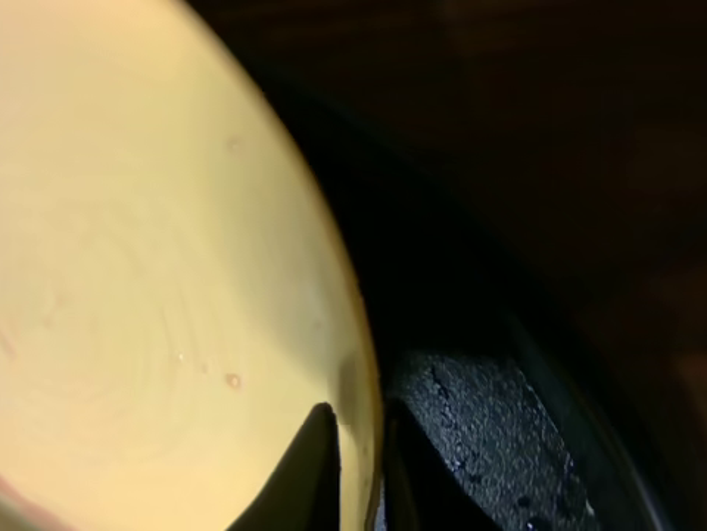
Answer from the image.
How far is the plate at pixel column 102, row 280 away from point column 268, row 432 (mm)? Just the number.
52
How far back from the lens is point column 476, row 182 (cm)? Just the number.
10.6
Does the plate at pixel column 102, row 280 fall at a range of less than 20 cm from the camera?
Yes
